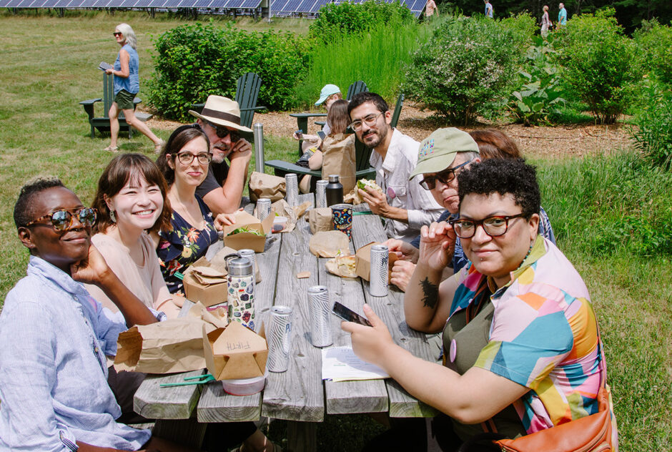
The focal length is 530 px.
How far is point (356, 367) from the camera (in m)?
1.892
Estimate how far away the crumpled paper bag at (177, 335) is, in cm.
185.3
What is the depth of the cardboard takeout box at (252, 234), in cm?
310.7
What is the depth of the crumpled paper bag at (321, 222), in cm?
340.4
